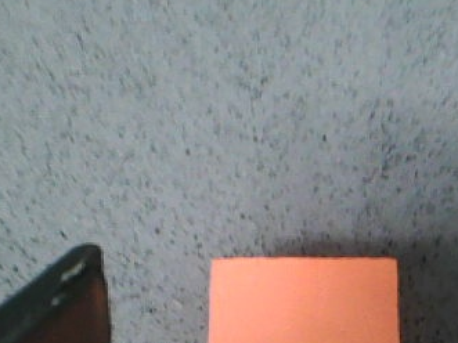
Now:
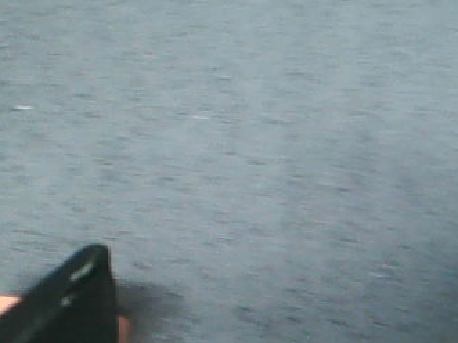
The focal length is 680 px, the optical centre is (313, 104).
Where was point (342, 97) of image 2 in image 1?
out of view
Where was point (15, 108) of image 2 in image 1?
out of view
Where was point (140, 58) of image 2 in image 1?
out of view
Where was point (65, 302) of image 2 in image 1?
on the gripper
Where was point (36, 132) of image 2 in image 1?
out of view
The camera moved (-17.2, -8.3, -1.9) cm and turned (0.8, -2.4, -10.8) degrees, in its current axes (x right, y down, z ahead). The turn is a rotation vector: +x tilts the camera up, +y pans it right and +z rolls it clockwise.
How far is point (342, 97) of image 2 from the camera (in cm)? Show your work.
Same point in image 1: out of view, so can't triangulate
Depth: about 35.6 cm
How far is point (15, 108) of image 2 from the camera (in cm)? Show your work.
Same point in image 1: out of view, so can't triangulate
Depth: about 34.5 cm
